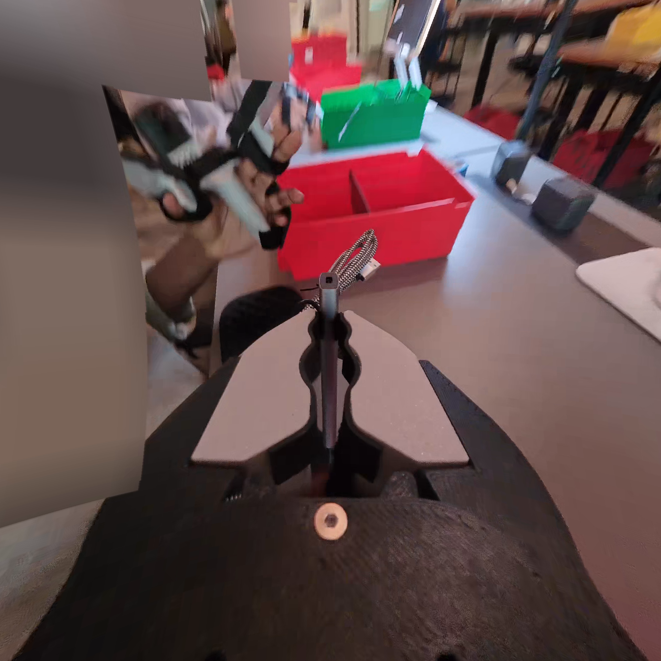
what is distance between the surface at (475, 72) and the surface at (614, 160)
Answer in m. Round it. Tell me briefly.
About 3.5m apart.
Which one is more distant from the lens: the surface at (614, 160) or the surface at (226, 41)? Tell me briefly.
That's the surface at (226, 41).
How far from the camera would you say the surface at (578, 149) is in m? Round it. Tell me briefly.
1.7m from the camera.
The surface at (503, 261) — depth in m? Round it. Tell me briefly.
It's about 0.4m away.
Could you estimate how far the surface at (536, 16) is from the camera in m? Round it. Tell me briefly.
Estimated at 1.7m.
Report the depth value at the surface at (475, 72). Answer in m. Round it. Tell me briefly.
Estimated at 3.6m.
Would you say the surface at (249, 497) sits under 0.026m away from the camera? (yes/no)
No.
